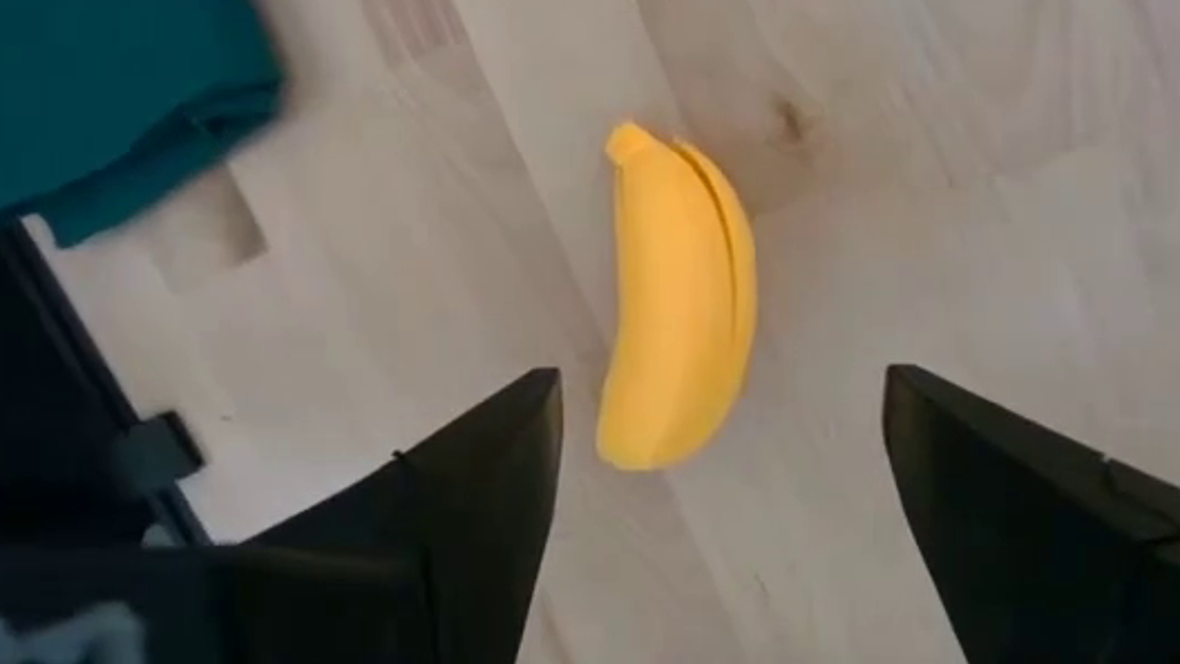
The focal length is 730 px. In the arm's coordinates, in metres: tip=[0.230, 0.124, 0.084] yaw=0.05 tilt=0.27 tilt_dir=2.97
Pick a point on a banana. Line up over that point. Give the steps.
Banana: at (680, 220)
Where the gripper would land: (782, 241)
Gap right in the picture ~ -0.024 m
Gap up in the picture ~ 0.010 m
Picture right, in the arm's axes = (cos(yaw), sin(yaw)) = (cos(0.05), sin(0.05)) = (0.999, 0.050)
Picture up, in the arm's axes = (-sin(yaw), cos(yaw)) = (-0.050, 0.999)
Move = gap right * picture right + gap up * picture up = -0.024 * (0.999, 0.050) + 0.010 * (-0.050, 0.999) = (-0.024, 0.009) m
New position = tip + move = (0.230, 0.124) + (-0.024, 0.009) = (0.206, 0.133) m
Length of the move = sqrt((-0.024)**2 + 0.009**2) = 0.026 m
Lined up before moving (within 0.02 m)? 0.026 >= 0.02, so no
